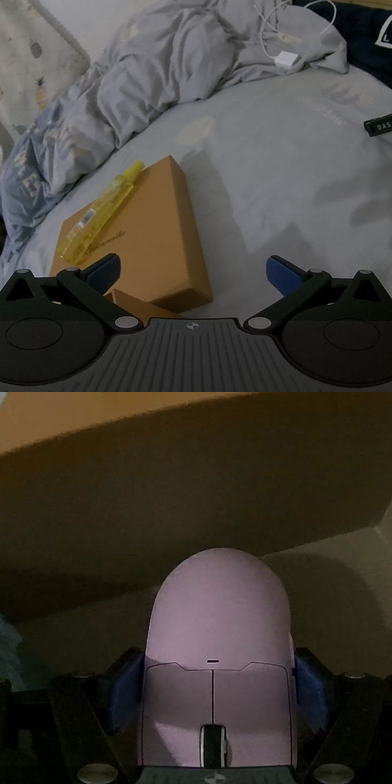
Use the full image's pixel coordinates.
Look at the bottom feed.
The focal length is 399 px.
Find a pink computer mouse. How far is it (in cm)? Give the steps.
Location: (218, 626)
Edge pixels: (144, 658), (294, 658)
Apparent span = 294 - 144 = 150 px
Actual span ≈ 4.9 cm
Depth = focal length * actual span / apparent span = 399 * 4.9 / 150 = 13.0 cm
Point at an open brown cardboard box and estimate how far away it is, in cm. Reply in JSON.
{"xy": [153, 477], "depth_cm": 14.2}
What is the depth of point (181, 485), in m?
0.151
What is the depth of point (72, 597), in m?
0.190
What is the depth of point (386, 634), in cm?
19.6
